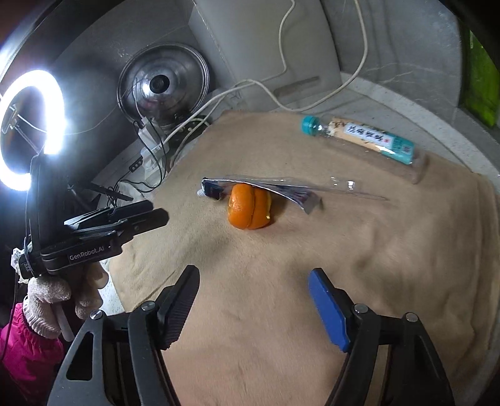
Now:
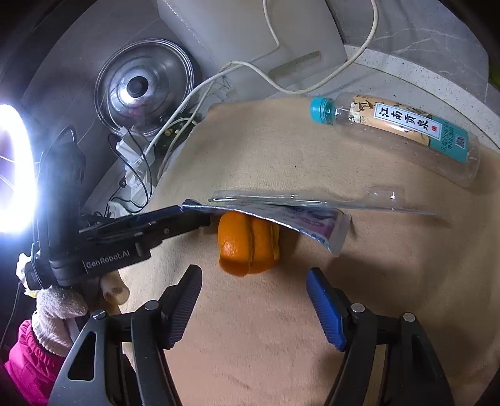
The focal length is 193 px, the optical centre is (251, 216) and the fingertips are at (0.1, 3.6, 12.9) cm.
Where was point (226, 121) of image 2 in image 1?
[234, 126]
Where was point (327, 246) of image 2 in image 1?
[303, 209]
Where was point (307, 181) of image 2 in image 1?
[293, 174]
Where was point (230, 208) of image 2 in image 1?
[240, 181]
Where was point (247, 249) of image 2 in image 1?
[250, 209]
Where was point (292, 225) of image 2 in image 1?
[282, 193]
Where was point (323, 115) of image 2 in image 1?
[310, 129]
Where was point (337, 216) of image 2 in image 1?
[311, 195]
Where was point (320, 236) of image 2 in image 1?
[299, 201]
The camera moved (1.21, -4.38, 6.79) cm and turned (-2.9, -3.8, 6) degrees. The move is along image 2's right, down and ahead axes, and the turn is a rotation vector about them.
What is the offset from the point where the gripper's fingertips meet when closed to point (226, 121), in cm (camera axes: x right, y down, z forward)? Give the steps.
Match in image 1: (234, 126)
Lens distortion: too large to triangulate
Depth: about 30.1 cm
Right of the camera: about -4.4 cm
Down from the camera: about -16.4 cm
Offset = (right, down, depth) - fingertips = (-4.4, -16.4, 30.1) - (0.1, 3.6, 12.9) = (-4.5, -20.0, 17.2) cm
Between the fingers? no
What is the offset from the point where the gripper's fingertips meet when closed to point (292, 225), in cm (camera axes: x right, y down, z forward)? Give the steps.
Match in image 1: (282, 193)
Lens distortion: small
With the camera's turn undone = (282, 193) rotated by (2.9, 3.8, -6) degrees = (292, 179)
Disparity in y = 179 - 225 = -46 px
Pixels from centre = 179 - 216 = -37 px
Depth = (focal length * move down - pixels from centre * move ahead) / disparity = (193 * (-4.38) - (-37) * 6.79) / (-46) = (-845.34 - (-251.23)) / (-46) = -594.11 / (-46) = 12.9 cm
Right of the camera = (x - centre x) * depth / focal length = (292 - 251) * 12.9 / 193 = 2.7 cm
Down from the camera = (y - centre y) * depth / focal length = (225 - 216) * 12.9 / 193 = 0.6 cm
Offset = (right, down, depth) - fingertips = (2.7, 0.6, 12.9) - (0.1, 3.6, 12.9) = (2.6, -3.0, 0.0) cm
Between the fingers? no
